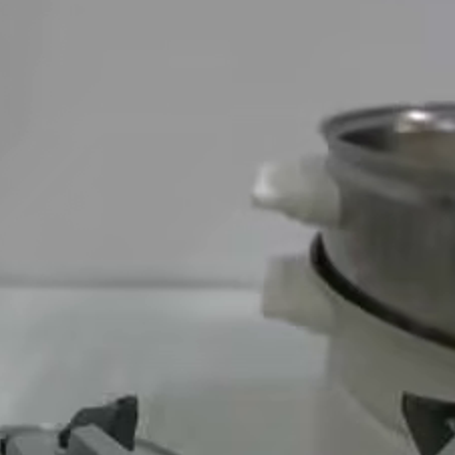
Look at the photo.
Before I do anything, I need to know how wide the white handle at (296, 190) is. Use millimeters.
44
For this image, determine the depth of the white handle at (296, 190). Use millimeters.
338
